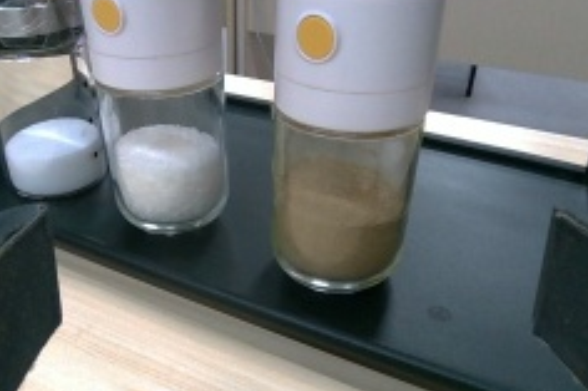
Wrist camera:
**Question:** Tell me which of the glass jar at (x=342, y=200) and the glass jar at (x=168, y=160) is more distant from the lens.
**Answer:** The glass jar at (x=168, y=160)

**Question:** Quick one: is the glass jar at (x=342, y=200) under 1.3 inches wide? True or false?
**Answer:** False

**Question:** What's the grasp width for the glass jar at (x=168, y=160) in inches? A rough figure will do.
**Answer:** 2 inches

